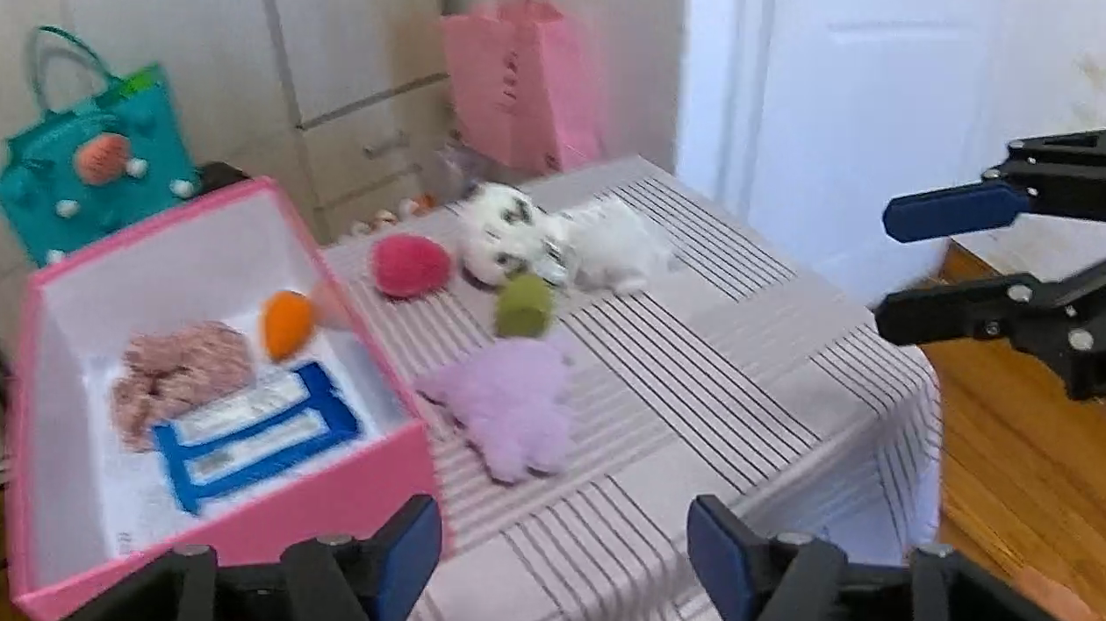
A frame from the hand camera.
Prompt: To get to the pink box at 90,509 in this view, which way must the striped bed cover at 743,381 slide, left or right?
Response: left

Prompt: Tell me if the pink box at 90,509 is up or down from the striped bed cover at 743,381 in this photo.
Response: down

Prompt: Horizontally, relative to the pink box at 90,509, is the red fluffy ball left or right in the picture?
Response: right

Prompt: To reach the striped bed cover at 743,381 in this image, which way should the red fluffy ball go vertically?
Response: down

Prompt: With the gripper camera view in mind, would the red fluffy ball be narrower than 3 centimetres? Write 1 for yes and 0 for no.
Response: 0

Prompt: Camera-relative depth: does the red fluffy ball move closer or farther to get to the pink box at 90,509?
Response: closer

